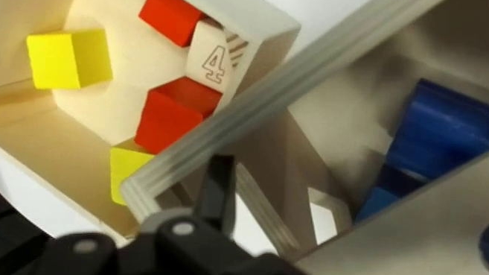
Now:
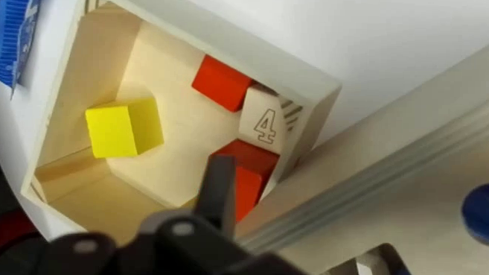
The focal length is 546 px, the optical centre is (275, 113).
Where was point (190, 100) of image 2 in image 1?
[139, 33]
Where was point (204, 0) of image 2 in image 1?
out of view
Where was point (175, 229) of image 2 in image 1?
on the gripper
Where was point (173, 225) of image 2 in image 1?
on the gripper
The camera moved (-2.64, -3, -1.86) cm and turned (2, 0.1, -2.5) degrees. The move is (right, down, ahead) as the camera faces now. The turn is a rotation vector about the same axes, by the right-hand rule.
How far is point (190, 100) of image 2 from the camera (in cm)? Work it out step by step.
Same point in image 1: (139, 33)
Lens distortion: small
With the camera's turn undone = (139, 33) rotated by (-2, -0.1, 2.5) degrees = (142, 47)
Parallax in y = 47 − 100 = -53 px
Pixels from centre = 47 − 113 = -66 px
Depth = (focal length × move down − pixels from centre × move ahead) / parallax = (546 × (-3) − (-66) × (-1.86)) / (-53) = (-1638 − 122.76) / (-53) = -1760.76 / (-53) = 33.2 cm
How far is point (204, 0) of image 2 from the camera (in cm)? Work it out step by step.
Same point in image 1: out of view, so can't triangulate
Depth by eye ≈ 32.0 cm
